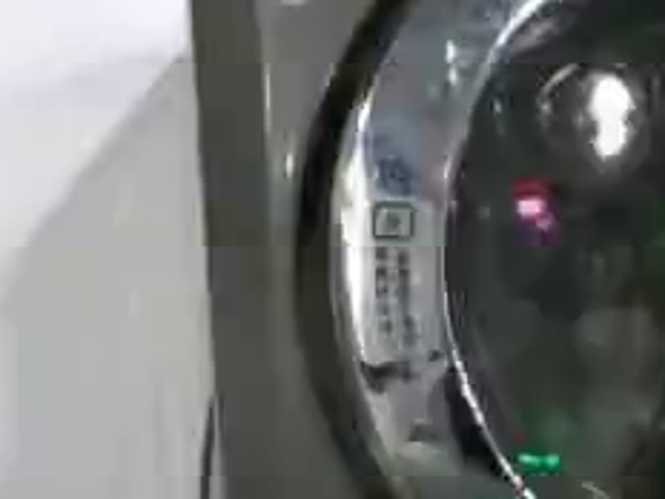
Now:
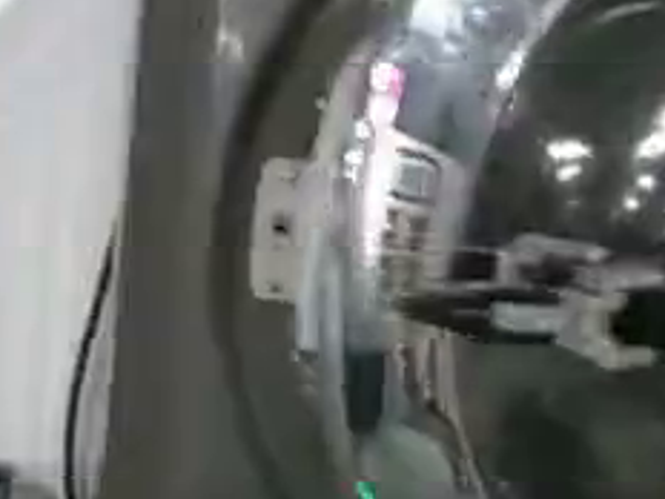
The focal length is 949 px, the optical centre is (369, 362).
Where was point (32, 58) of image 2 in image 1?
[125, 202]
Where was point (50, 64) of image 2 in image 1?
[141, 204]
